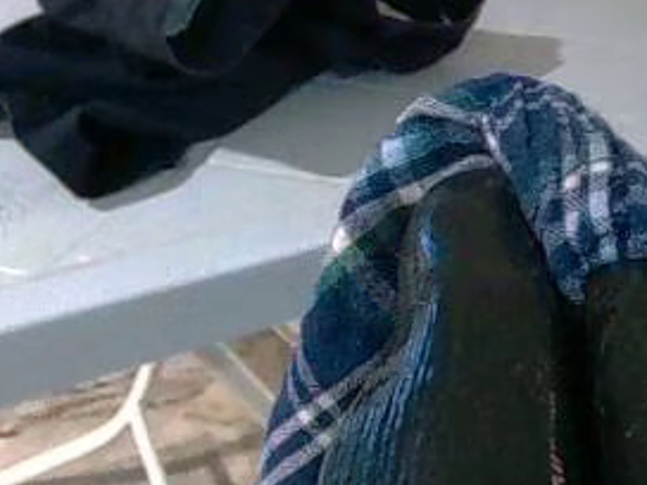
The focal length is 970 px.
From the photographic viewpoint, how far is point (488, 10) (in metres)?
0.71

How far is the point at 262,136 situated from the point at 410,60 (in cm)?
11.9

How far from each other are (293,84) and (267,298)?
16.1 centimetres

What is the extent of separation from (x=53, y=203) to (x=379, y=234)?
41.2 centimetres

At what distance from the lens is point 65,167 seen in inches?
19.65

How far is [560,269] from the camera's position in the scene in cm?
7.6

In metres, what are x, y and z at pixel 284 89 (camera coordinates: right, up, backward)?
(-0.022, 0.091, -0.573)

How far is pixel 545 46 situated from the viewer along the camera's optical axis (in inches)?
25.87

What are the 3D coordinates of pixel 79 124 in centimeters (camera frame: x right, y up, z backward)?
(-11.7, 5.9, -49.3)

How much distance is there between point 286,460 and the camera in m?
0.12

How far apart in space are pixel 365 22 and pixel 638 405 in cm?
53.5

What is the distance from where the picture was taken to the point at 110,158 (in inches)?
19.92

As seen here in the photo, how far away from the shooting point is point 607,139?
0.288ft

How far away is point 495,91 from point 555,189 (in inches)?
1.03

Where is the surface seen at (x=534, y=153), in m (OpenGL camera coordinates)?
(0.020, 0.009, -0.090)

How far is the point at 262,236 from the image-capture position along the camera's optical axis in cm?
47.4

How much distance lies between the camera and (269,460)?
0.404 feet
